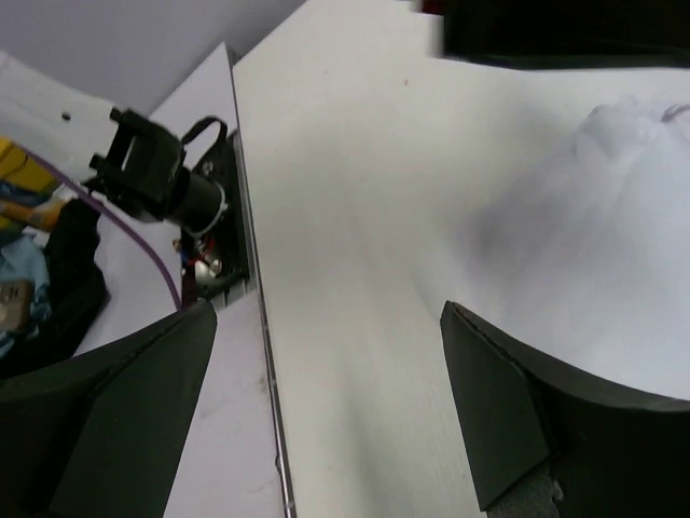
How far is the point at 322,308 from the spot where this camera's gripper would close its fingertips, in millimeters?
214

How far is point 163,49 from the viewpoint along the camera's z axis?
61.6 centimetres

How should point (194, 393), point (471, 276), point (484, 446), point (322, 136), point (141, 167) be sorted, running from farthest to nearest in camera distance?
1. point (322, 136)
2. point (141, 167)
3. point (471, 276)
4. point (194, 393)
5. point (484, 446)

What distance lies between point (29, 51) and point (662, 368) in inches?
31.03

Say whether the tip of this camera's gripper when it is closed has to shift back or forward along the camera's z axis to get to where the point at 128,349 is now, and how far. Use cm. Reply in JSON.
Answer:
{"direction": "back", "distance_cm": 5.2}

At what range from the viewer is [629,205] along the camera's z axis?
0.255 metres

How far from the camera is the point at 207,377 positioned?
1.353 ft

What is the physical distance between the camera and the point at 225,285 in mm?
439

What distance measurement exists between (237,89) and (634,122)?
48.5 cm

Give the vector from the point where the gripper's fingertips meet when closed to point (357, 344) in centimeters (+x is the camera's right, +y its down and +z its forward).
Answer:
(1.6, 4.5, 18.1)

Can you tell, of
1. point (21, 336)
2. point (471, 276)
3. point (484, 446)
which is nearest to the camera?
point (484, 446)

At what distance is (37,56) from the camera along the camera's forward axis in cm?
58.8

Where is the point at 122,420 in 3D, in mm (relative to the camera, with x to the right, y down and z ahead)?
(-47, 33, 89)

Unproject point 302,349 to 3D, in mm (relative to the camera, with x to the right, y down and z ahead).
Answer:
(-37, 71, 361)

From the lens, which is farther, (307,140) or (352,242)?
(307,140)

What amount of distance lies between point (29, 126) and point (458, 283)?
1.140 ft

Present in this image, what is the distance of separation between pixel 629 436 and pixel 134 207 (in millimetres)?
418

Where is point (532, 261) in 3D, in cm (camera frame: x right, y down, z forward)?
(12.3, -0.3, 27.6)

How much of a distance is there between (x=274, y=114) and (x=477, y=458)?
477mm

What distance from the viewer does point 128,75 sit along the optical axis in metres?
0.637

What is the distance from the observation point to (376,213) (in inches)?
14.36

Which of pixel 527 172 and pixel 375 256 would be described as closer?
pixel 527 172

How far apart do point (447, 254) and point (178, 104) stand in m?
0.537

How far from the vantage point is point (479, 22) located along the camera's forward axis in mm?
91

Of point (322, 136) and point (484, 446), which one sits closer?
point (484, 446)

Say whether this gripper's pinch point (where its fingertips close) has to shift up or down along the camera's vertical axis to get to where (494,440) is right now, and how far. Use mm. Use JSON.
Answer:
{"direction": "down", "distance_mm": 25}

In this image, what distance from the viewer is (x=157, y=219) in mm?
413
